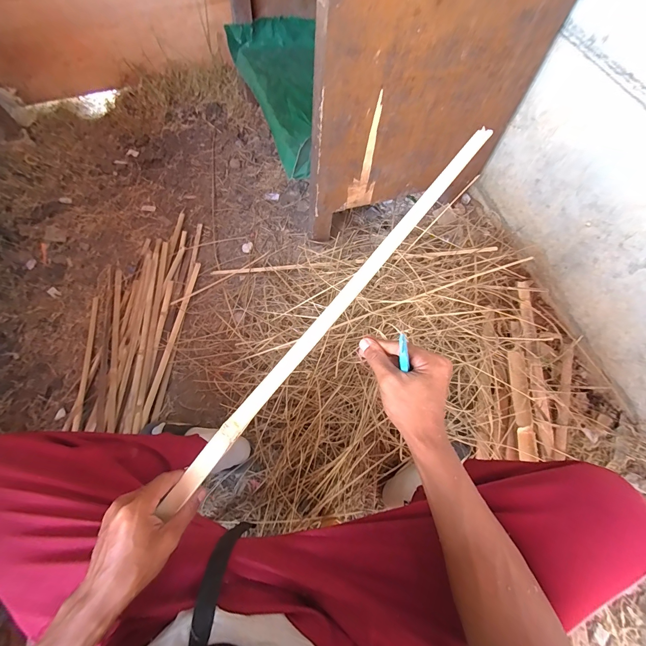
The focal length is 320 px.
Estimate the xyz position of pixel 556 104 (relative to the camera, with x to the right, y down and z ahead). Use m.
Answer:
(0.528, -0.495, 0.725)

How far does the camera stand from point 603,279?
71.7cm

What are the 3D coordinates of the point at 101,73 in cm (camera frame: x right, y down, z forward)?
(-82.8, -93.1, 119.6)

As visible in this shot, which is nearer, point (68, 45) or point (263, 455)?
point (263, 455)

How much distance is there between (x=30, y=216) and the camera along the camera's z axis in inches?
39.64

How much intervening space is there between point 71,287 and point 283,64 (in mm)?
951

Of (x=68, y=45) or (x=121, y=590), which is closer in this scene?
(x=121, y=590)

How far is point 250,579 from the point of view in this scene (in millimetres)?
388

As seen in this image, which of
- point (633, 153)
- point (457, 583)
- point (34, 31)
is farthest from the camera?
point (34, 31)

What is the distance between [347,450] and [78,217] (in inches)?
42.57

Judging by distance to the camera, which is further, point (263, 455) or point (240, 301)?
point (240, 301)

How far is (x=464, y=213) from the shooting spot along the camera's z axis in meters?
1.008

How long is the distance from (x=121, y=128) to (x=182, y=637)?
4.765 feet

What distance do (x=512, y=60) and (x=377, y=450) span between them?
86.3cm

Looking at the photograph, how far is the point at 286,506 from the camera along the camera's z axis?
2.316ft

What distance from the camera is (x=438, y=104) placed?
683mm

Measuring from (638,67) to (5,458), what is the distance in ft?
3.845

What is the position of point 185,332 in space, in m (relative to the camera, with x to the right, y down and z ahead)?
(-0.376, 0.026, 0.878)

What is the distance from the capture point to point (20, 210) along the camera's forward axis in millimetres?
1010

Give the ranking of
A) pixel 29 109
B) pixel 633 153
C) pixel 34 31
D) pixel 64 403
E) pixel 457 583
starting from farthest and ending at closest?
pixel 29 109
pixel 34 31
pixel 64 403
pixel 633 153
pixel 457 583

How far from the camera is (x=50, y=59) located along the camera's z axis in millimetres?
1091

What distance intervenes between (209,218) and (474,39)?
31.75 inches

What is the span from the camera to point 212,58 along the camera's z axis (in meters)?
1.233
